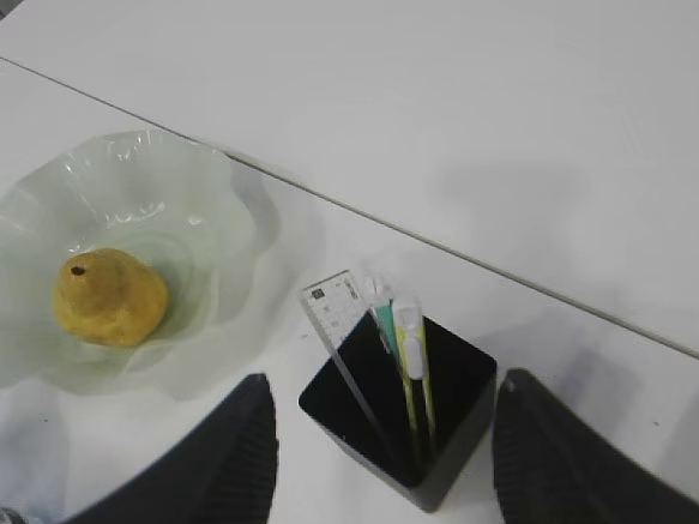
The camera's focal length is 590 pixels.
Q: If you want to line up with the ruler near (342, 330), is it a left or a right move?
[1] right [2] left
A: 2
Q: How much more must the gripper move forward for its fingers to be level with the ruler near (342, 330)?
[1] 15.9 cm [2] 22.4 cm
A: 1
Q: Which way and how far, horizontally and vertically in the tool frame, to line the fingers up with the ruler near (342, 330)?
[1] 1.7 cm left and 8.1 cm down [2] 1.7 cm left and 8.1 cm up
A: 1
